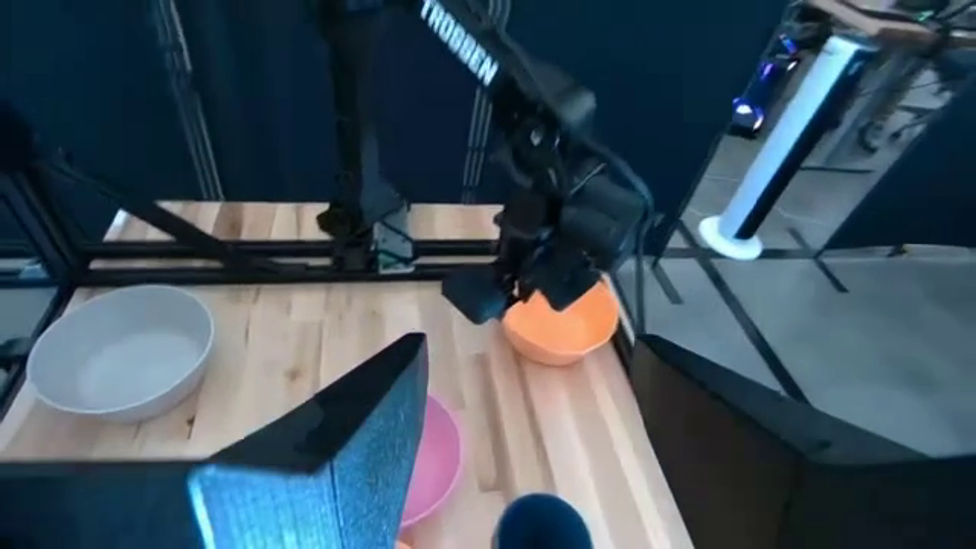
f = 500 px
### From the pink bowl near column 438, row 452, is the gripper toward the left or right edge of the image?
right

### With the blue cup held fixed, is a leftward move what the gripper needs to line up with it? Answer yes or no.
no

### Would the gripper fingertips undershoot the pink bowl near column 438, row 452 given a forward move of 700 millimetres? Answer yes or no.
no

